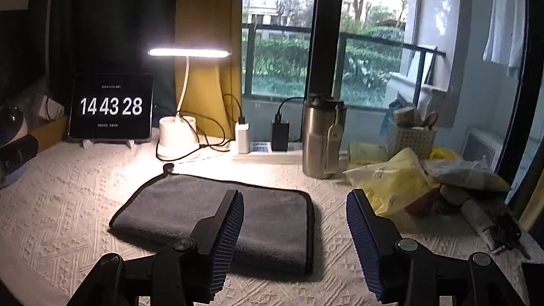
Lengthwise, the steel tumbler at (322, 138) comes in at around 6.7 inches.
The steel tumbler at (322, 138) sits 20.0 inches from the camera.
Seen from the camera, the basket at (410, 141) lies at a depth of 21.1 inches.
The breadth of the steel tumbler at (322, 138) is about 3.1 inches.
